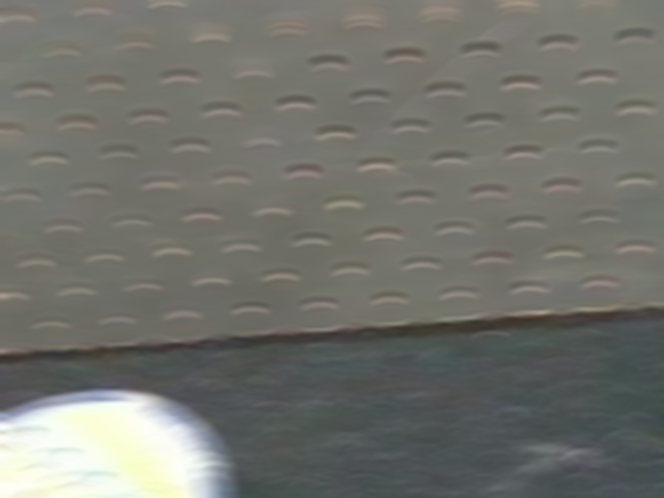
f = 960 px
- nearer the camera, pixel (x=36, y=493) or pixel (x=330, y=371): pixel (x=36, y=493)
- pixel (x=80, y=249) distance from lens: 14.0 inches
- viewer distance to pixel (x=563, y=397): 12.6 inches
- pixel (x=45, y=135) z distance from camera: 13.3 inches
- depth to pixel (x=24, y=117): 13.2 inches
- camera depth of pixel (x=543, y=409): 12.5 inches
